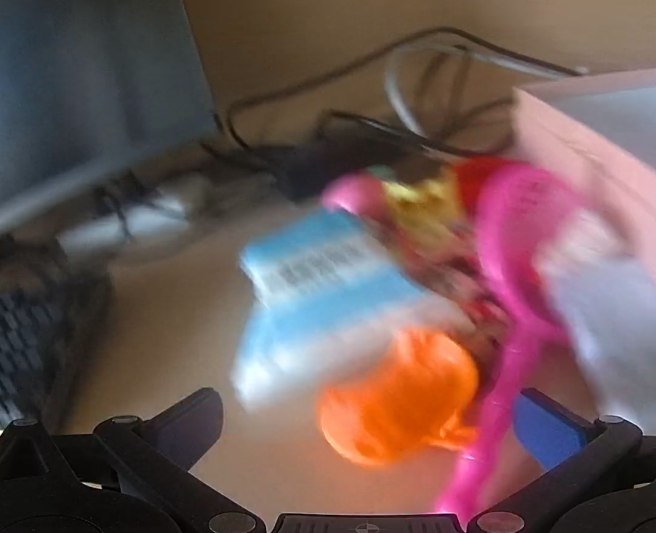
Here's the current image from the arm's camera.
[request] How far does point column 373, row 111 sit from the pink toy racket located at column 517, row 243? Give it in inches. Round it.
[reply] about 10 inches
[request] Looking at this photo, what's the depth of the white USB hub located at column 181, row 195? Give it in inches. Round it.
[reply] about 16 inches
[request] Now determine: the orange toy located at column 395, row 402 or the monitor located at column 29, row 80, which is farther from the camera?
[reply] the monitor
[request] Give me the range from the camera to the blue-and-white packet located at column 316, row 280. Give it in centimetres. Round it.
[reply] about 20 centimetres
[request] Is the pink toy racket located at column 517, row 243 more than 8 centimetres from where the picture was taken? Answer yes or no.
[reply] yes
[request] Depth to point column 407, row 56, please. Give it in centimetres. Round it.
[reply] about 38 centimetres
